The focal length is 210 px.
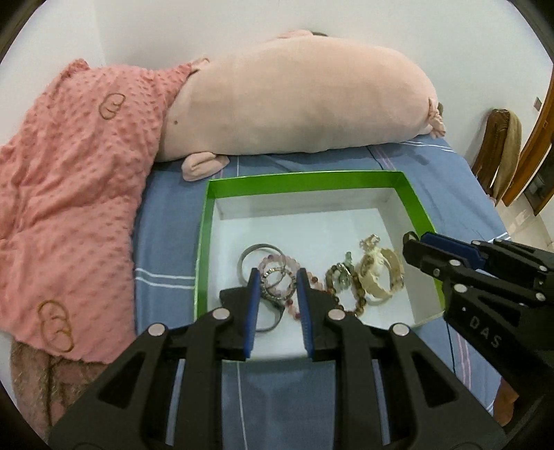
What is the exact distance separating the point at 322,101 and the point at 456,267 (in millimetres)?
312

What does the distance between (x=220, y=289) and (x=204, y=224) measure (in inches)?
3.37

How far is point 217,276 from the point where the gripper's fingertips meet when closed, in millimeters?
151

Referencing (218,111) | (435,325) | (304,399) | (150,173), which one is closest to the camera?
(304,399)

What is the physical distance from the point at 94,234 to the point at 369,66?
521 mm

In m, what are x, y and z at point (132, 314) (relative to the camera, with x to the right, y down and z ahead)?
(-0.183, 0.119, 0.206)

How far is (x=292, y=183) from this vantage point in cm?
27.4

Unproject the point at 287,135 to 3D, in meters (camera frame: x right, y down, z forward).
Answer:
(0.018, -0.142, 0.337)

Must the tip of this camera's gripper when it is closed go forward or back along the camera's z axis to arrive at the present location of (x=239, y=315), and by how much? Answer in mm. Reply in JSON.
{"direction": "back", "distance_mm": 49}

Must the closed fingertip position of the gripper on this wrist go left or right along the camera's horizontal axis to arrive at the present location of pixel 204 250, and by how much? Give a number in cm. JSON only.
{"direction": "left", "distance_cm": 7.7}

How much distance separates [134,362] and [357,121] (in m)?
0.403

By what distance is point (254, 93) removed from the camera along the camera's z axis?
1.002 feet

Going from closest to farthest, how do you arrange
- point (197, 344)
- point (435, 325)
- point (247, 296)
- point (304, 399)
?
1. point (197, 344)
2. point (247, 296)
3. point (304, 399)
4. point (435, 325)

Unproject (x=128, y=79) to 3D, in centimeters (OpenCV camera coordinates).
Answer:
(-27.1, -26.0, 25.4)

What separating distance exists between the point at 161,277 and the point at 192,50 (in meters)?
0.508

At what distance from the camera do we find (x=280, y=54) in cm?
30.1

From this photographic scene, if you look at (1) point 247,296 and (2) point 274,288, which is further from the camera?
(2) point 274,288

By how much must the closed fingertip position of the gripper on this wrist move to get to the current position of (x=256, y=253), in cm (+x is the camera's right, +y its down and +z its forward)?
(-2.7, 0.9, 14.9)

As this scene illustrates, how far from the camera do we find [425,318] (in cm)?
20.5

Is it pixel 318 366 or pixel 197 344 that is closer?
pixel 197 344

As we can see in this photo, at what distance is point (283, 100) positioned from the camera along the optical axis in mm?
307

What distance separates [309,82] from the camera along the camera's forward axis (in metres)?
0.297

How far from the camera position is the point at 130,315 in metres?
0.200

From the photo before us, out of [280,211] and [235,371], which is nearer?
[235,371]

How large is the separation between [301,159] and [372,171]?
0.151 meters

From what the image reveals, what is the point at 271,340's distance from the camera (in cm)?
21.5

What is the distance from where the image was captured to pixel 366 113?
31.9 centimetres
